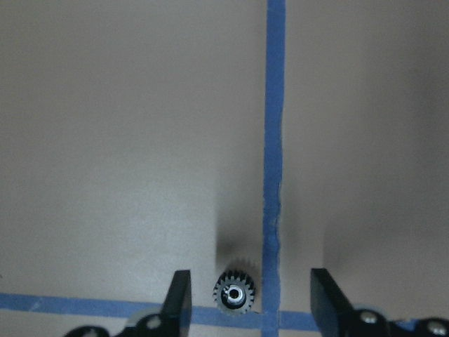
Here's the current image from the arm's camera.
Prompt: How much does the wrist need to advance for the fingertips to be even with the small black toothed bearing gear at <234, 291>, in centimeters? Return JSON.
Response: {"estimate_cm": 1.3}

